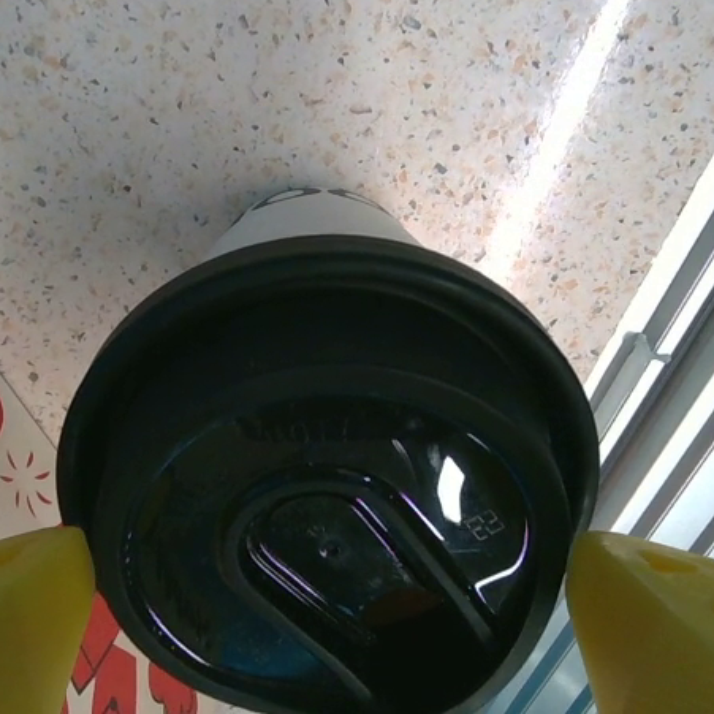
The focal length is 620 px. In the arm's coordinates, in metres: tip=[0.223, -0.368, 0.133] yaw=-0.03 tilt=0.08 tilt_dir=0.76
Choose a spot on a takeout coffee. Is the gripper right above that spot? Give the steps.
Takeout coffee: pixel (328, 526)
Spot straight below the gripper: (327, 554)
Offset right in the picture: about 0.000 m
Offset up in the picture: about 0.005 m
Picture right, in the arm's axes = (cos(yaw), sin(yaw)) = (cos(-0.03), sin(-0.03)) = (1.000, -0.030)
Picture up, in the arm's axes = (-sin(yaw), cos(yaw)) = (0.030, 1.000)
Move = offset right * picture right + offset up * picture up = 0.000 * (1.000, -0.030) + 0.005 * (0.030, 1.000) = (0.000, 0.005) m
New position = tip + move = (0.223, -0.368) + (0.000, 0.005) = (0.223, -0.363) m
Length of the move = sqrt(0.000^2 + 0.005^2) = 0.005 m
Lined up (within 0.02 m)? 0.005 < 0.02, so yes
